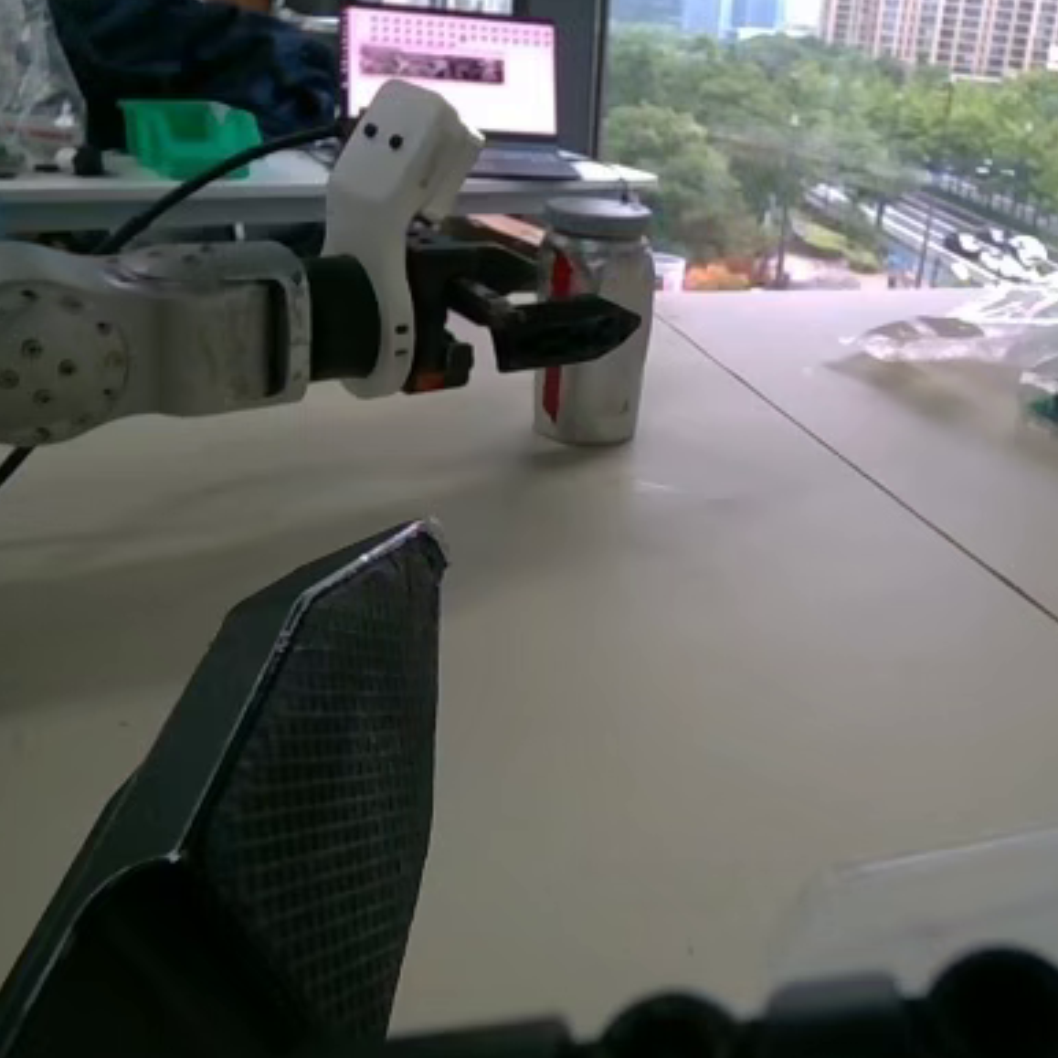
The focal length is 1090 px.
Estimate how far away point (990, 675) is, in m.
0.362
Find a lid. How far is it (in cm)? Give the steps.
Pixel: (601, 220)
Endpoints: (546, 219), (648, 219)
Span in pixels = 648 − 546 = 102 px
Physical span ≈ 4.5 cm
Depth = focal length × physical span / span in pixels = 1090 × 4.5 / 102 = 48.1 cm
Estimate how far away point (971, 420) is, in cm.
60.2
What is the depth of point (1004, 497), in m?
0.513
